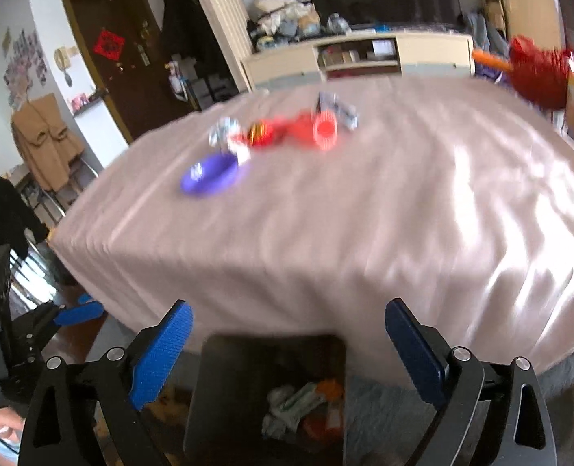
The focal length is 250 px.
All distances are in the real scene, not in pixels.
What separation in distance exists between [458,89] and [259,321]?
49.2cm

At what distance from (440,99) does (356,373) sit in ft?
1.40

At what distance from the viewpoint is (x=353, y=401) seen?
37.7 cm

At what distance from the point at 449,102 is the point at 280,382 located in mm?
557

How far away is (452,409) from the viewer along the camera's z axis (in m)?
0.04

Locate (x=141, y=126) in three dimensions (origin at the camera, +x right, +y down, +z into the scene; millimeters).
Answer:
(-1295, -957, 1819)

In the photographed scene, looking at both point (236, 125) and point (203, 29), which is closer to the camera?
point (236, 125)

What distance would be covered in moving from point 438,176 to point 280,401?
436 millimetres

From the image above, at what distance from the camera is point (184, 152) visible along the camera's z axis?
394 millimetres

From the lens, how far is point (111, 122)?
138.7 centimetres

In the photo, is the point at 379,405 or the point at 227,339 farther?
the point at 379,405

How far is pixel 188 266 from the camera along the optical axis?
206 mm

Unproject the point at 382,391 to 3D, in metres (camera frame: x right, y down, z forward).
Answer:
(0.178, 0.295, 0.375)

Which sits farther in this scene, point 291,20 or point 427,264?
point 291,20

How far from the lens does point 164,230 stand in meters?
0.24

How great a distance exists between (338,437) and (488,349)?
0.945 feet

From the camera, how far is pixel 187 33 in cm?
146.2

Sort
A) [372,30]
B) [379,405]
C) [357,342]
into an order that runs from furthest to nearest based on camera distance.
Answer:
[372,30]
[379,405]
[357,342]

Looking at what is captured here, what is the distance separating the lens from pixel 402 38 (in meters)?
0.96

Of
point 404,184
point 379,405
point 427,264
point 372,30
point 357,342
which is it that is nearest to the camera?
point 427,264

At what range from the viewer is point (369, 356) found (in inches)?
9.72

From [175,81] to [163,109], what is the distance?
35.5 centimetres

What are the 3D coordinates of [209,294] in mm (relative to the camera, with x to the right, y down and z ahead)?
(-77, 61, 235)
